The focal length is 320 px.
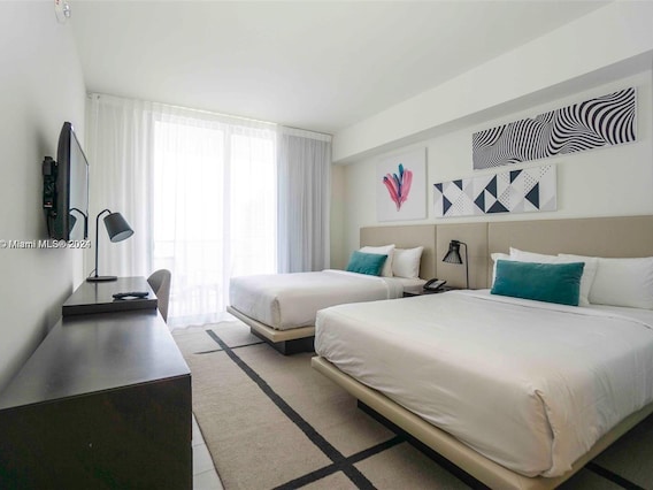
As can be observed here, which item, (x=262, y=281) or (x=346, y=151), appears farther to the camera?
(x=346, y=151)

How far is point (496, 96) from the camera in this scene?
3005 millimetres

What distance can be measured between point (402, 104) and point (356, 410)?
11.2ft

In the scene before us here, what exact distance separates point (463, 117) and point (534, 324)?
2293mm

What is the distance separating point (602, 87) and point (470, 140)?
1.13 metres

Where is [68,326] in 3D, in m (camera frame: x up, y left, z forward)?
(-0.38, 1.21, 1.44)

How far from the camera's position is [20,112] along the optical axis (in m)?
1.23

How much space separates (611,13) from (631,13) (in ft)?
0.40

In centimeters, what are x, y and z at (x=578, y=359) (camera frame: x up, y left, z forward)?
(-46, -101, 134)

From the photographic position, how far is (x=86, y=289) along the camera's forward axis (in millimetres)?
2240

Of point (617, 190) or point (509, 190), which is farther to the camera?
point (509, 190)

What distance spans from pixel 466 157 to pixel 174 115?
3.58 m

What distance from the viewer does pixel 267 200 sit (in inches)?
185

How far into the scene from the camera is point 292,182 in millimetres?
4839

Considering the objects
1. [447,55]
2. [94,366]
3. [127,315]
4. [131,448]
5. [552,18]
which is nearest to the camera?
[131,448]

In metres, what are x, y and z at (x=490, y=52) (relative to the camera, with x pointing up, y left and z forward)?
(1.70, -1.44, 2.90)

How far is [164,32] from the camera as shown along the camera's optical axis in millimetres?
2513

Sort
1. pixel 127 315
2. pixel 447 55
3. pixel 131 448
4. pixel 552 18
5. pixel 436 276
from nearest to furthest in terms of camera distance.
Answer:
pixel 131 448
pixel 127 315
pixel 552 18
pixel 447 55
pixel 436 276

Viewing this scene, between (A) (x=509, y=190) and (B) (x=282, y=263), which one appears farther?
(B) (x=282, y=263)

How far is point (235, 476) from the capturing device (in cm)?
149

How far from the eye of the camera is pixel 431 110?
11.8 feet

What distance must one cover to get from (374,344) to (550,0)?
8.52 feet

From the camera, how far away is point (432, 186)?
4.01m
